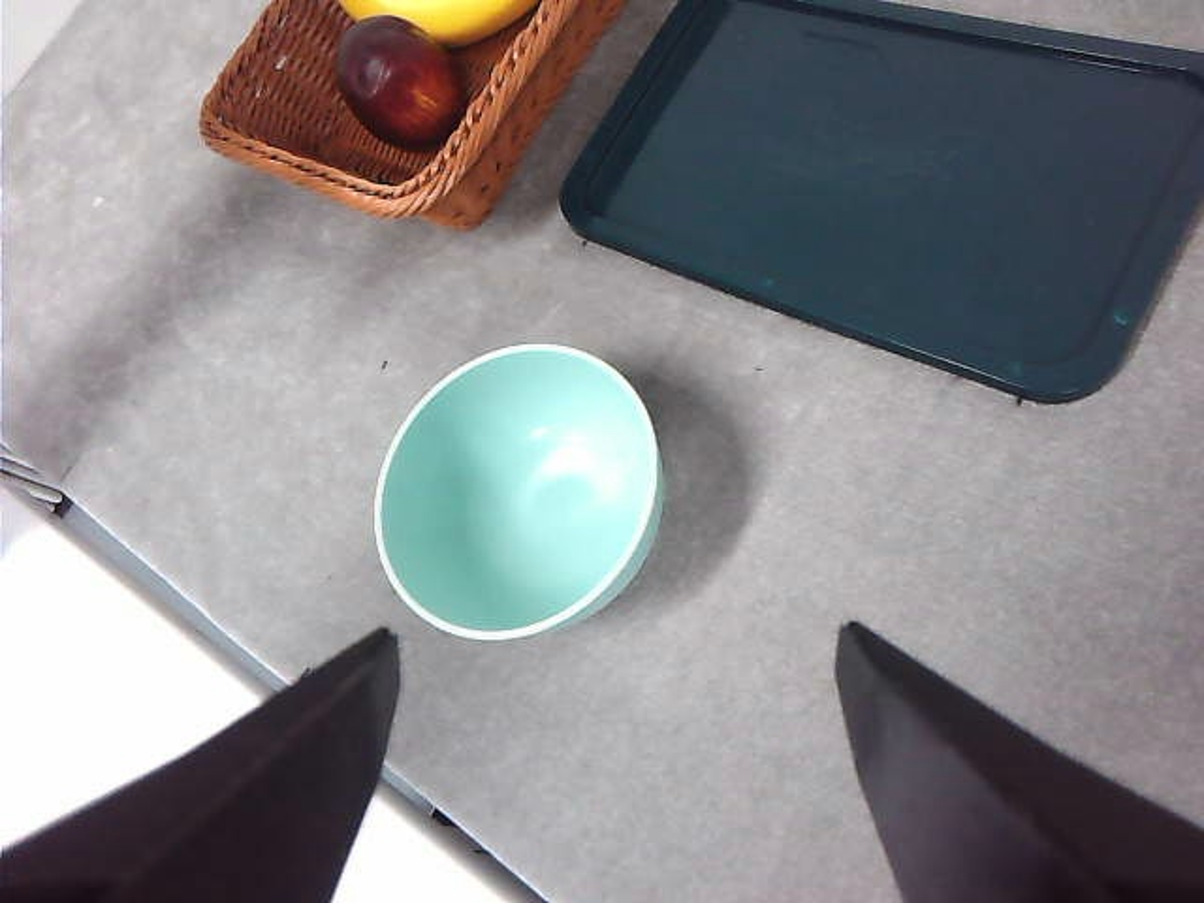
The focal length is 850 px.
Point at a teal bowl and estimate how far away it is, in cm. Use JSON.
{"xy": [522, 490], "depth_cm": 37.8}
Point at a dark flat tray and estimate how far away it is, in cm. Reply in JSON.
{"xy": [903, 179], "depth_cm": 37.4}
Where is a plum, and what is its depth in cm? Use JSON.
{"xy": [399, 79], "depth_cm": 42.6}
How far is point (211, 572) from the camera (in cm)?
43.1
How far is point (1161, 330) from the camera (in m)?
0.32
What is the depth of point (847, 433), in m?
0.35
